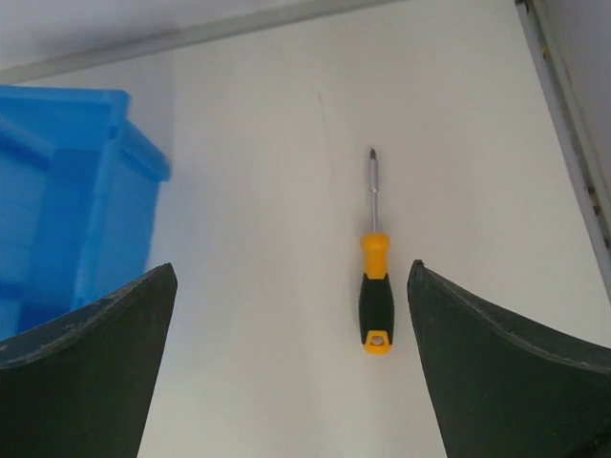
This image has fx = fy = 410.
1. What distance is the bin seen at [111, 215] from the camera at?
32.6cm
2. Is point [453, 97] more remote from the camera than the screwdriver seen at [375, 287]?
yes
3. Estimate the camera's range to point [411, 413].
36.8cm
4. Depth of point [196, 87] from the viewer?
44.5cm
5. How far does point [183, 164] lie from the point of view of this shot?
42.8cm
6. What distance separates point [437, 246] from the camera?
39.4cm
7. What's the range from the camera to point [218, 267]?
40.4cm
